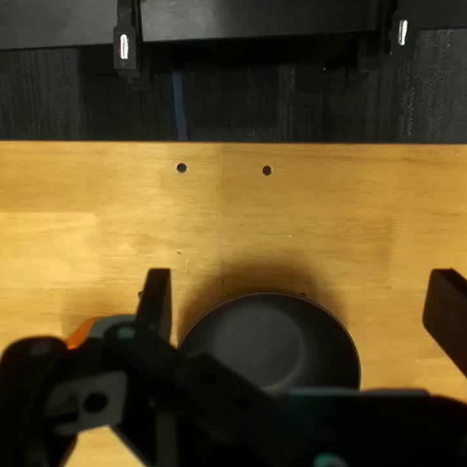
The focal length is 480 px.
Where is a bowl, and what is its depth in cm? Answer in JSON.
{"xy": [269, 344], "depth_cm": 48.6}
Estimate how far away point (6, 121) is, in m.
1.178
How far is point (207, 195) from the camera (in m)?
0.456
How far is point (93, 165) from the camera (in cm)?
45.0
